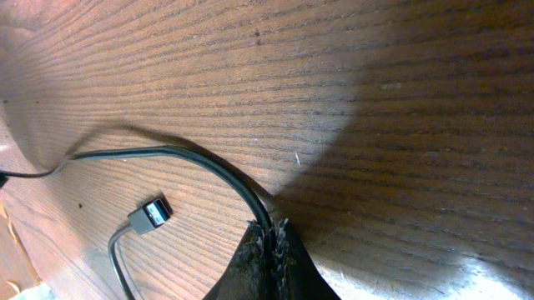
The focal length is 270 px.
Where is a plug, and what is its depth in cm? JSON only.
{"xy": [151, 215], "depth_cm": 14.5}
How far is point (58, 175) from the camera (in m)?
0.251
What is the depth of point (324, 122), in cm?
7.4
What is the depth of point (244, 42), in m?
0.081
